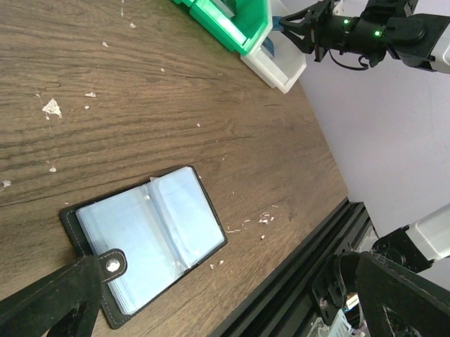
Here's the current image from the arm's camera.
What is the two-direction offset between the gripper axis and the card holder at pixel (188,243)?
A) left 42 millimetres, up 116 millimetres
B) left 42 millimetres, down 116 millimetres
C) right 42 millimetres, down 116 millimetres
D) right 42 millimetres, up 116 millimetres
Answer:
B)
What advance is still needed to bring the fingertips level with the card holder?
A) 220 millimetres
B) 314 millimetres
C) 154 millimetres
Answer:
C)
